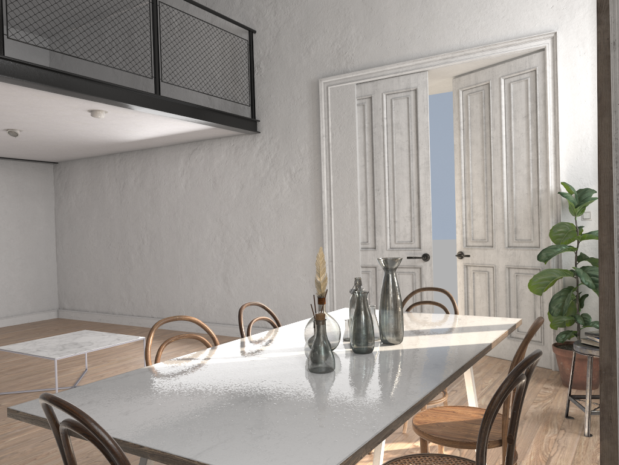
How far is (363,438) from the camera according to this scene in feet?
4.39

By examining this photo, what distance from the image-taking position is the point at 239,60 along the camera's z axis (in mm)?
6068

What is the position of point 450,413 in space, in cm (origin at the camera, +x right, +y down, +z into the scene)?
(64, 80, 244)

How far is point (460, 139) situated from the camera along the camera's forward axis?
5464 millimetres

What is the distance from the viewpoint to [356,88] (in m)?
5.67

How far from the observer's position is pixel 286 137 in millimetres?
6147

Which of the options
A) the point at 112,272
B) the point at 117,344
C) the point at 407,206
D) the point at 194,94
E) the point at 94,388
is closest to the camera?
the point at 94,388

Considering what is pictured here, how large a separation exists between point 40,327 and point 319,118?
16.7 ft

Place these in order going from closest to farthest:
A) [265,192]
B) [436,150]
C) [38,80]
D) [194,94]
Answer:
[38,80]
[265,192]
[194,94]
[436,150]

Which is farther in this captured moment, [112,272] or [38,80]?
[112,272]

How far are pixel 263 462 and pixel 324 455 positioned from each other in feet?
0.47

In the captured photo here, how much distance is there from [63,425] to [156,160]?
6277 mm

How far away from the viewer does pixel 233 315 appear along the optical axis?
6.64m

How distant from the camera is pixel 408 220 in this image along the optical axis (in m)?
5.43

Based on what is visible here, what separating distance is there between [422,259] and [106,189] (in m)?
4.91

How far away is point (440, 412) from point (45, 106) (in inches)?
167

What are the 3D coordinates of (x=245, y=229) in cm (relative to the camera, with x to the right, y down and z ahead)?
(-78, -9, 651)

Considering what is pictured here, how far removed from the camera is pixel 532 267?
15.9 feet

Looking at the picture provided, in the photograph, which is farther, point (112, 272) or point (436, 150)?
point (436, 150)

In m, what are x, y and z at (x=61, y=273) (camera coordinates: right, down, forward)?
(-3.93, 0.58, 8.52)

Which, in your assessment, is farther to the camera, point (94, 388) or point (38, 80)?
point (38, 80)

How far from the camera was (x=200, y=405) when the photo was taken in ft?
5.34

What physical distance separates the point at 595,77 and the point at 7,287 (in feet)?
26.1
